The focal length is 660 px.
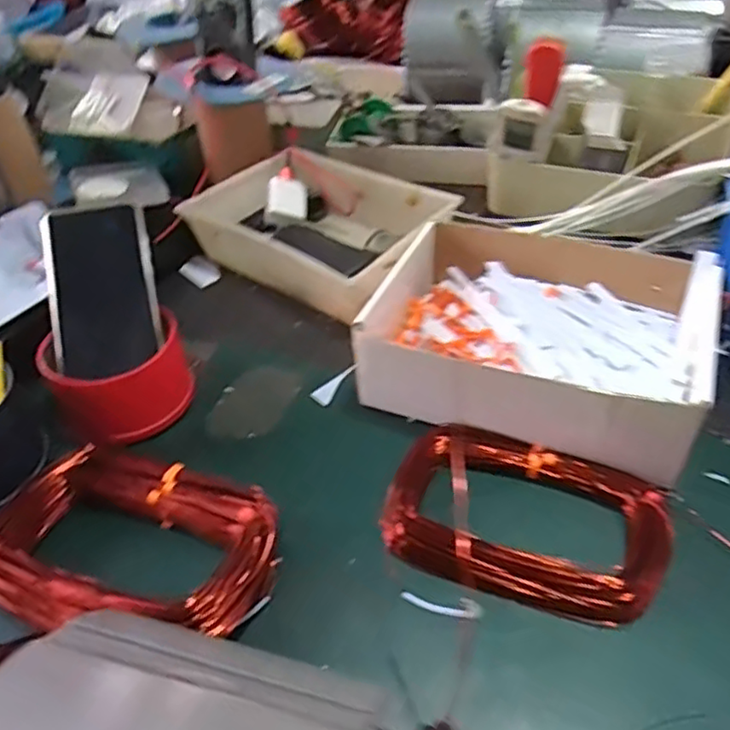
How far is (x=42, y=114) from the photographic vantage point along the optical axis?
83.8cm

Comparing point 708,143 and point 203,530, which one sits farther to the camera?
point 708,143

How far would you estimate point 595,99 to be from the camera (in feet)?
2.250

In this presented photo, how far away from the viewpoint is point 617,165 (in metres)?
0.668

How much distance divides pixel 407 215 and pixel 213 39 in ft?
0.954

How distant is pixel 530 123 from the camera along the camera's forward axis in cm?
65.3

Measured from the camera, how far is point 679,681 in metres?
0.356

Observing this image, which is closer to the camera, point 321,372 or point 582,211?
point 321,372

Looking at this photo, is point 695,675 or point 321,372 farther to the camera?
point 321,372

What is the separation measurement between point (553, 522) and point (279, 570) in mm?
202

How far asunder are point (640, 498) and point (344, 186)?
46.4 centimetres

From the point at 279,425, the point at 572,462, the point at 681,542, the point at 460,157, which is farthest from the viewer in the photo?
the point at 460,157

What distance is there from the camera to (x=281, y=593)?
0.411m

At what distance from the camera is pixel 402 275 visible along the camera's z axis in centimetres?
58.0

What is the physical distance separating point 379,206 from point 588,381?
33.8cm

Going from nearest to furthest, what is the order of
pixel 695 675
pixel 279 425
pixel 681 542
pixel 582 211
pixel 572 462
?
pixel 695 675 < pixel 681 542 < pixel 572 462 < pixel 279 425 < pixel 582 211

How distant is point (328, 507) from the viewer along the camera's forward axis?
0.457 m

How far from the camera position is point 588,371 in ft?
1.589

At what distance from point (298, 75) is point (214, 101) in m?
0.234

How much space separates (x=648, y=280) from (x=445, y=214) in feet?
0.657

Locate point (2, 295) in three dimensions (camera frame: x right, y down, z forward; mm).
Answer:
(-341, -65, 616)

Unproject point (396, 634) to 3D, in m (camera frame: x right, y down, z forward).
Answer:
(0.018, 0.160, 0.387)

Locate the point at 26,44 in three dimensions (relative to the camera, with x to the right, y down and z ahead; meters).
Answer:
(-0.585, -0.554, 1.133)
